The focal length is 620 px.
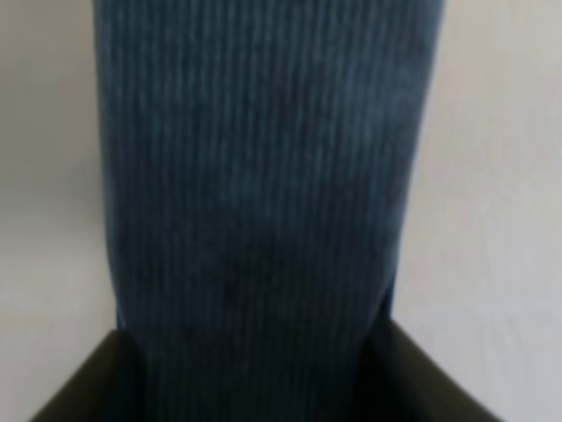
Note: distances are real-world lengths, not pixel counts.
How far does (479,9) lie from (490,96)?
28 millimetres

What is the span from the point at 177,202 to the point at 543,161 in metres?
0.16

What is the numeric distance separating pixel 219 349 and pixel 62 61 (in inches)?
5.49

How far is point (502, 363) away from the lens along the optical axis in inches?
9.40

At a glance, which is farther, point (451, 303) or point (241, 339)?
point (451, 303)

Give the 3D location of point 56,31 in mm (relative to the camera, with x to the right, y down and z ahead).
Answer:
(-72, -58, 204)

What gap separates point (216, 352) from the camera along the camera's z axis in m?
0.10

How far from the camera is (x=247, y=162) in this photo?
0.316 feet

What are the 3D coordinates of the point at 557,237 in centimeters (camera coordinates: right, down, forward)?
(10.0, 1.0, 22.6)

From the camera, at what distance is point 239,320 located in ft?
0.34

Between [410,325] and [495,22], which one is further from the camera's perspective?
[410,325]

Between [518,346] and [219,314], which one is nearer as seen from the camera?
[219,314]

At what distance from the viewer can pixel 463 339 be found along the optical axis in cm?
23.6

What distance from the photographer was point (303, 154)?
0.316 ft

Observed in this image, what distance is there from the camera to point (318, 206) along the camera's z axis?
9.8 centimetres

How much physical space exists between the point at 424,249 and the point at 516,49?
0.07m

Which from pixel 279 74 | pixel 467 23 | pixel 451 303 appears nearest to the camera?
pixel 279 74

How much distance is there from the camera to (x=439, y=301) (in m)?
0.23

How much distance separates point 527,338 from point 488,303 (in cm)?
2.2

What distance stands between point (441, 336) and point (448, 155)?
0.227 ft

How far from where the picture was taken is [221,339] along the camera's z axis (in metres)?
0.10

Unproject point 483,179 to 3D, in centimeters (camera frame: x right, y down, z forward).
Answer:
(7.1, -1.1, 22.0)

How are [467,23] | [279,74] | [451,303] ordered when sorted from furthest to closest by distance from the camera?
[451,303] > [467,23] > [279,74]
